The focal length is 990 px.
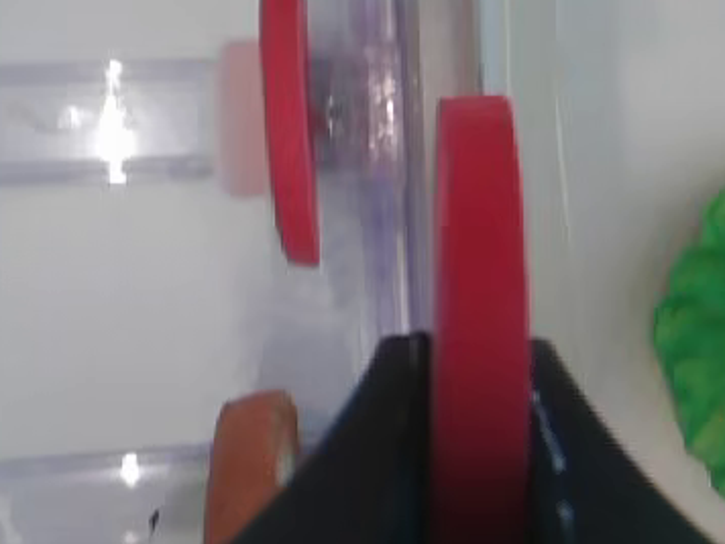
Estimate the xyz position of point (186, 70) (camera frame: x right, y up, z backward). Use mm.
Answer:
(-50, 57, -286)

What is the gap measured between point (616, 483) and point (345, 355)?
0.723 feet

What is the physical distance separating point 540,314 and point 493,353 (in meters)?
0.210

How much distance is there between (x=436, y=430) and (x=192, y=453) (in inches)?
8.85

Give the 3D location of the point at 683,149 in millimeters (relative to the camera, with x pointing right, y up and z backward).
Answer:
(96, 36, -290)

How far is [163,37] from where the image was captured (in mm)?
284

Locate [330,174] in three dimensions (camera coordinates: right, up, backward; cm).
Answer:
(-0.9, 2.8, -29.2)

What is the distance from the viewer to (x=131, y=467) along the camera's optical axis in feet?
1.013

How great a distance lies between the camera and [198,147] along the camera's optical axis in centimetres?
29.0

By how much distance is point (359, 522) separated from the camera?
0.081 m

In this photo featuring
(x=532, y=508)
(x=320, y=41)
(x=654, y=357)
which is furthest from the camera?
(x=654, y=357)

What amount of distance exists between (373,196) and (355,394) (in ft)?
0.634

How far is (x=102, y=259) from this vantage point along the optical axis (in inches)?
11.68

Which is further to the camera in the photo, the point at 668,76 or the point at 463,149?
the point at 668,76

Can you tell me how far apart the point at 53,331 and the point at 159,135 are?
6.3cm

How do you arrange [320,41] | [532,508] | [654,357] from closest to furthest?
[532,508] → [320,41] → [654,357]

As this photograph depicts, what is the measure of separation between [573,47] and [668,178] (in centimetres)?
4.9

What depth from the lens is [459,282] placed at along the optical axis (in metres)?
0.098

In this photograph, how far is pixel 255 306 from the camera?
300mm

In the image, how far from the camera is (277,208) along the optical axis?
0.217m

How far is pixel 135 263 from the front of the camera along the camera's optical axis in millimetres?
297

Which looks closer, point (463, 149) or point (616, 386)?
point (463, 149)

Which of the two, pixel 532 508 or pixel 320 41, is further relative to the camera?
pixel 320 41
